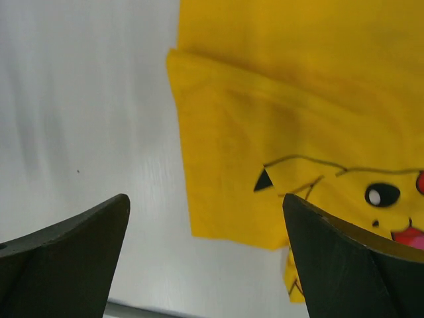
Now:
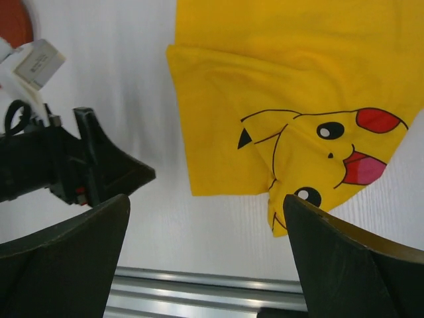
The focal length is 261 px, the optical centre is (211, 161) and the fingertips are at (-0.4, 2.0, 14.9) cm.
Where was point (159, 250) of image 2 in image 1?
[151, 286]
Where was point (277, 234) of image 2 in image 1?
[294, 299]
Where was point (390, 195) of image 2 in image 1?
out of view
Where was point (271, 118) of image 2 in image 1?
[306, 169]
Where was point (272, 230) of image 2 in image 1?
[289, 294]
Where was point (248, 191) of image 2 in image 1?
[262, 243]
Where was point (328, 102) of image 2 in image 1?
[385, 159]
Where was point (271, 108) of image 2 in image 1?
[307, 155]
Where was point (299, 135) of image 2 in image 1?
[338, 194]
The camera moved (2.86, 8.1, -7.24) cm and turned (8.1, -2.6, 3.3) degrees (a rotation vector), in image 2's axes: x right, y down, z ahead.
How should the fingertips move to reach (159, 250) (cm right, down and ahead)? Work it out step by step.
Match in image 1: (151, 286)
Lens distortion: small
Without the rotation = (151, 286) rotated by (-8.1, 2.6, -3.3) degrees = (168, 337)
Parallax in y = 337 - 250 = 87 px
Pixels from centre = 337 - 161 = 176 px
Depth = (focal length * move down - pixels from centre * move ahead) / parallax = (261 * 8.1 - 176 * (-7.24)) / 87 = (2114.1 - (-1274.24)) / 87 = 3388.34 / 87 = 38.9 cm
Right of the camera = (x - centre x) * depth / focal length = (159 - 211) * 38.9 / 261 = -7.8 cm
Down from the camera = (y - centre y) * depth / focal length = (250 - 161) * 38.9 / 261 = 13.3 cm
From the fingertips = (right, down, depth) - fingertips = (-7.8, 13.3, 38.9) - (-0.4, 2.0, 14.9) = (-7.4, 11.3, 24.0) cm
Between the fingers? no
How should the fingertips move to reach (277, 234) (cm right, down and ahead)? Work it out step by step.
Match in image 1: (294, 299)
Lens distortion: small
Without the rotation = (294, 299) rotated by (-8.1, 2.6, -3.3) degrees = (325, 347)
Parallax in y = 347 - 234 = 113 px
Pixels from centre = 347 - 161 = 186 px
Depth = (focal length * move down - pixels from centre * move ahead) / parallax = (261 * 8.1 - 186 * (-7.24)) / 113 = (2114.1 - (-1346.64)) / 113 = 3460.74 / 113 = 30.6 cm
Right of the camera = (x - centre x) * depth / focal length = (277 - 211) * 30.6 / 261 = 7.7 cm
Down from the camera = (y - centre y) * depth / focal length = (234 - 161) * 30.6 / 261 = 8.6 cm
From the fingertips = (right, down, depth) - fingertips = (7.7, 8.6, 30.6) - (-0.4, 2.0, 14.9) = (8.1, 6.6, 15.7) cm
Between the fingers? no
